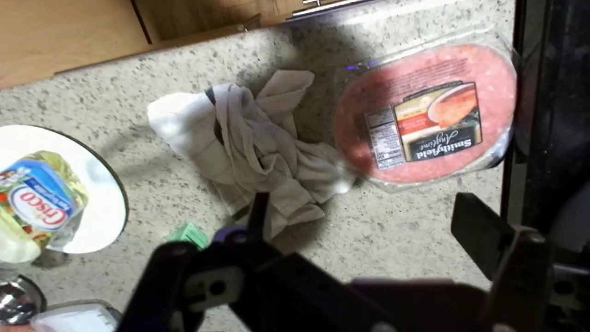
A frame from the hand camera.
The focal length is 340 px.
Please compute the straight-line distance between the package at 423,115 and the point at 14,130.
53.4 centimeters.
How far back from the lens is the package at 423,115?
41.2 centimeters.
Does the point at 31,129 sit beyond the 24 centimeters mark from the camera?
Yes.
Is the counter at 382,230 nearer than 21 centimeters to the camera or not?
No.
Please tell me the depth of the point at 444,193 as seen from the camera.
47.6 centimeters.
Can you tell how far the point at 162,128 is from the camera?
40.3 centimeters.
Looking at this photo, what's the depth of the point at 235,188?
46.3 centimeters.
